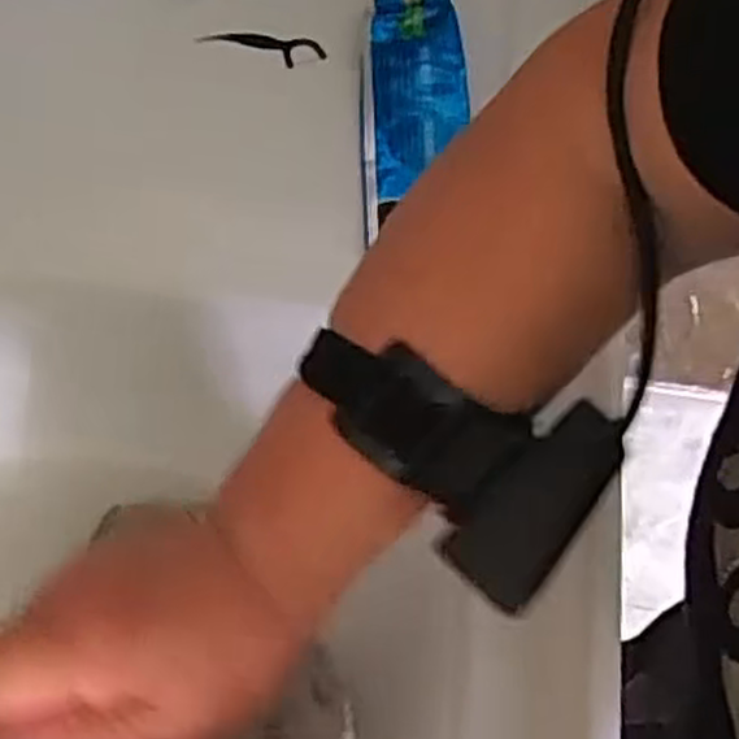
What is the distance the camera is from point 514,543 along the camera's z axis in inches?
13.01

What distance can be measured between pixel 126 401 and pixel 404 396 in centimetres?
24.8

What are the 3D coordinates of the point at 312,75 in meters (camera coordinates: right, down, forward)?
(-0.033, -0.164, 0.528)

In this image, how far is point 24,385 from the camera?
48.7 cm

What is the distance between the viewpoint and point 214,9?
0.521 meters

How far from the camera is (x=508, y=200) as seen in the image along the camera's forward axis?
11.69 inches

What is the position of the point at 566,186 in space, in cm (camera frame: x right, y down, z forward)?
(5.7, -5.5, 29.4)

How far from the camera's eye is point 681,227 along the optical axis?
0.310 m

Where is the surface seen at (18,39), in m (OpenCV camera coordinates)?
(-0.196, -0.185, 0.507)

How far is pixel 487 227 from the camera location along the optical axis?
0.977 feet

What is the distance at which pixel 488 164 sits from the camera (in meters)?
0.311

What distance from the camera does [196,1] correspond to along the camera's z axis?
0.521 meters

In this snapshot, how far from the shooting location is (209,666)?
0.971ft
